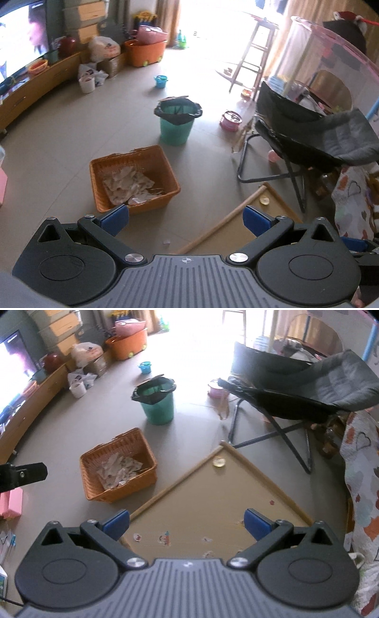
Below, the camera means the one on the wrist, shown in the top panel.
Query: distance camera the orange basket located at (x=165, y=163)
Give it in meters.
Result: 0.95 meters
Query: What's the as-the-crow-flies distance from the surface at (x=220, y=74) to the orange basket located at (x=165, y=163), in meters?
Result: 1.75 meters
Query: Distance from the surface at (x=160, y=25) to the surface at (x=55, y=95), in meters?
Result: 1.93 meters
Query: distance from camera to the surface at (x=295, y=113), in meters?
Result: 1.04 meters
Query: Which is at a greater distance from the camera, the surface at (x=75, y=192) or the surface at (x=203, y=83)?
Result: The surface at (x=203, y=83)
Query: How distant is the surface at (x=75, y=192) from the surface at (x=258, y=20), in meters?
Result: 2.21 meters
